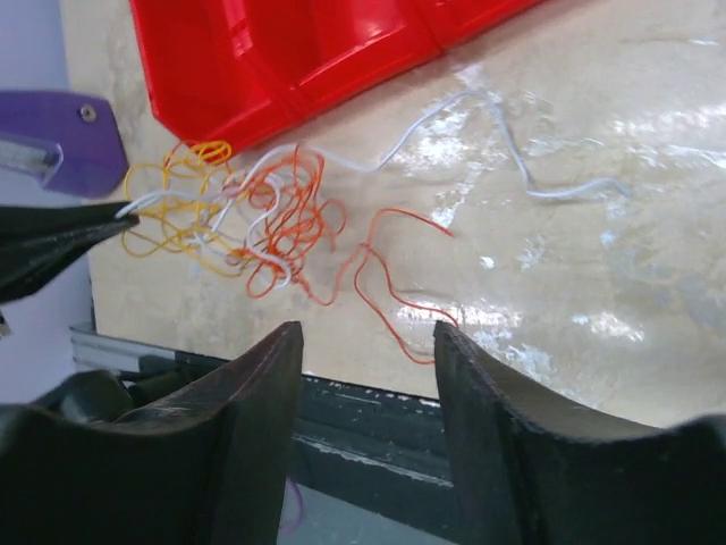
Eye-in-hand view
i need the depth for pixel (41, 305) 0.641 metres.
please estimate depth for pixel (335, 135) 0.373 metres.
Check whether pixel (76, 18) lies at a greater depth than pixel (577, 110). (Y/N) Y.
depth check: pixel (402, 157) vs pixel (634, 337), which is farther Pixel (402, 157).
If I'm looking through this camera, how far away is pixel (631, 85)? 0.255 metres.
